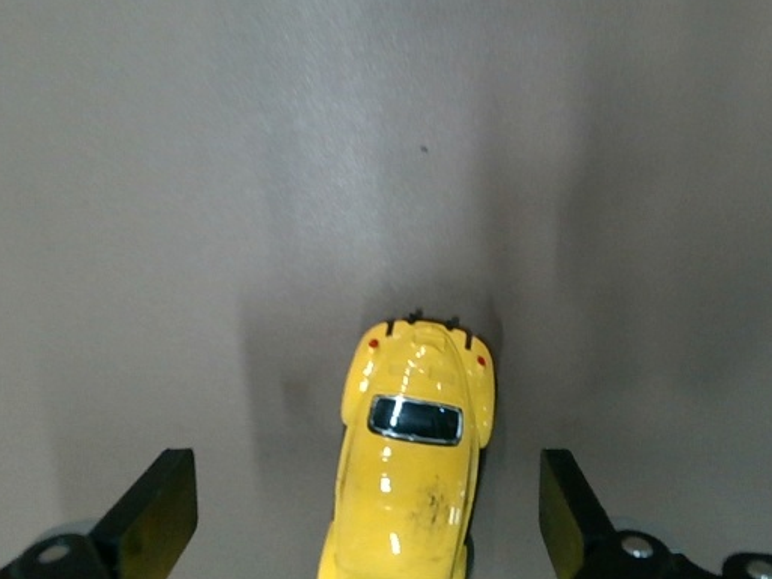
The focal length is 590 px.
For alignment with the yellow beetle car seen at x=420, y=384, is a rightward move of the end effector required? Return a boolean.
true
